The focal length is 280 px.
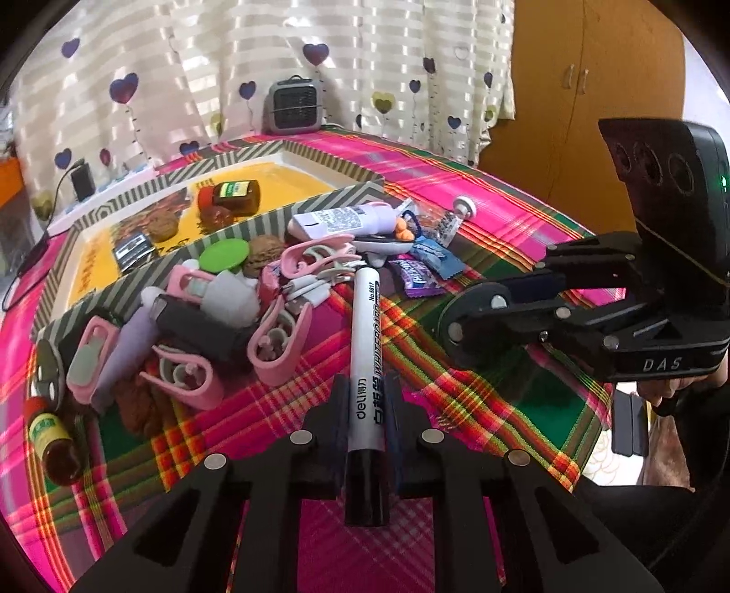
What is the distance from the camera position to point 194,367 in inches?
4.47

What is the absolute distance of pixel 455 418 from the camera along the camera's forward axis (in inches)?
4.74

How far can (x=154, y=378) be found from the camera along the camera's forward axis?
0.104m

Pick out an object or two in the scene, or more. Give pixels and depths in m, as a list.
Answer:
- whiteboard marker [367, 360]: 0.125 m
- tabletop [515, 410]: 0.122 m
- dark disc [465, 319]: 0.129 m

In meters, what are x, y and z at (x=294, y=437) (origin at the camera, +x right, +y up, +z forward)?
(-0.021, -0.039, 0.078)

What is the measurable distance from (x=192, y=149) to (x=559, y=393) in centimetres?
71.6

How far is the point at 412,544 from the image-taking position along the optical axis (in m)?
0.081

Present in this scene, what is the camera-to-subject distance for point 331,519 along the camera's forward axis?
0.289 feet

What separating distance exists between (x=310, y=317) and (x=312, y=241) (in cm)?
4.6

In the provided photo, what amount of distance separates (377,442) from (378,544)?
0.145 feet

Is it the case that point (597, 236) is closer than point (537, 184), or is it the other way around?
point (597, 236)

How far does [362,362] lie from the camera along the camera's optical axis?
0.124 metres

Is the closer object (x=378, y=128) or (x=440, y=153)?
(x=378, y=128)

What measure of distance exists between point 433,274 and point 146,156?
0.630 meters

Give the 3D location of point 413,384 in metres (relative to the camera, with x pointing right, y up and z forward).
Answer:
(0.024, -0.036, 0.133)

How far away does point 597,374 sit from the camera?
81 millimetres

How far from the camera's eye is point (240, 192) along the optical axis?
0.209 metres

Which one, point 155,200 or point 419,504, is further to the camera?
point 155,200
